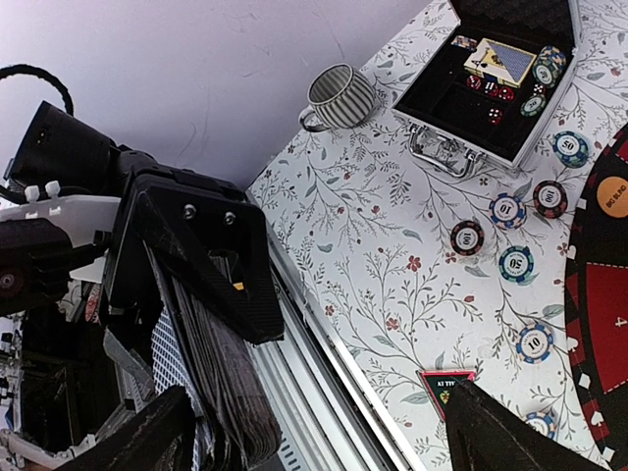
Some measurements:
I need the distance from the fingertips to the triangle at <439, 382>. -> 0.284 meters
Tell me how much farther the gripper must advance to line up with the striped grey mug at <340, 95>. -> 0.440 meters
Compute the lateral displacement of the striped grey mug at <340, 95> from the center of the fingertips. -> right: 0.038 meters
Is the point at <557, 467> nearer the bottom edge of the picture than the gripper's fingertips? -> yes
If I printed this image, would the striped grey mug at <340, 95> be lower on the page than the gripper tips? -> no
